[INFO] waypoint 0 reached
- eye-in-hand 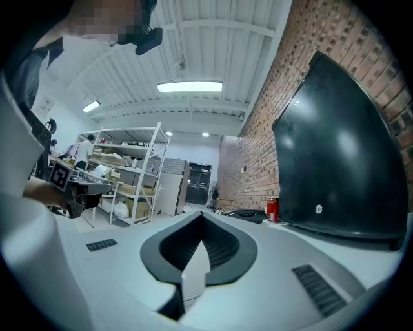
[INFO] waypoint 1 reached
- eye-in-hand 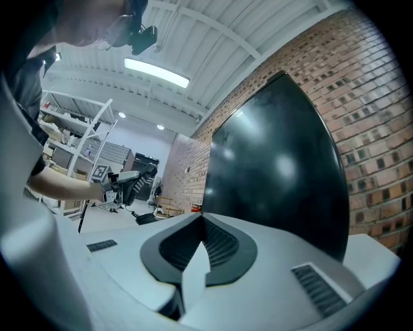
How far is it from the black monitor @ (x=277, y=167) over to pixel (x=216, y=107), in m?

About 1.82 m

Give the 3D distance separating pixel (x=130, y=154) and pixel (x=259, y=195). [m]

About 3.17 m

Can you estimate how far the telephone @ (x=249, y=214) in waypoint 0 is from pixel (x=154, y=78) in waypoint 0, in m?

About 2.67 m

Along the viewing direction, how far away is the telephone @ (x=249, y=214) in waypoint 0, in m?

About 0.34 m

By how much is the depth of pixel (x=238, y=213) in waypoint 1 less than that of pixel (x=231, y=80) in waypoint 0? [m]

1.34 m

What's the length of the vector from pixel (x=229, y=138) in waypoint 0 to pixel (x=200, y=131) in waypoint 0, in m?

About 1.49 m

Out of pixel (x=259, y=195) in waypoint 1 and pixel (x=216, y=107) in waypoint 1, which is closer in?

Pixel (x=259, y=195) in waypoint 1

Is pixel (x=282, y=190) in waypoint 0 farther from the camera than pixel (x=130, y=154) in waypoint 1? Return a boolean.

False

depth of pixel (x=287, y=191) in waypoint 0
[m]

About 0.28 m

